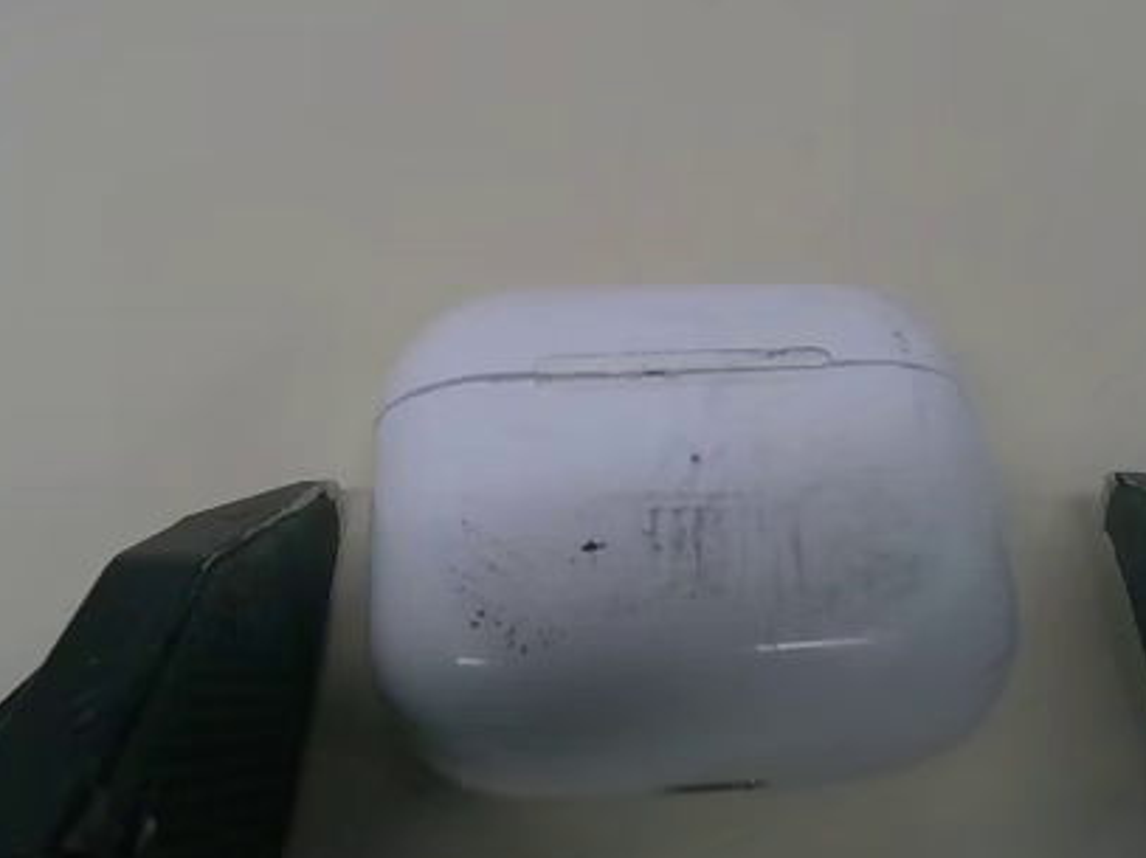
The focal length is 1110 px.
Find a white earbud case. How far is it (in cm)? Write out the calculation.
Location: (685, 533)
Edge pixels: (374, 549), (1004, 531)
Size in the image = sqrt((1004 - 374)^2 + (549 - 531)^2) = 630 px
Physical size ≈ 5.0 cm
Distance from the camera = focal length * physical size / size in the image = 1110 * 5.0 / 630 = 8.8 cm
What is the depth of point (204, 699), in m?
0.069
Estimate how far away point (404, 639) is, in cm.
8.1
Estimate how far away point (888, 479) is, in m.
0.085
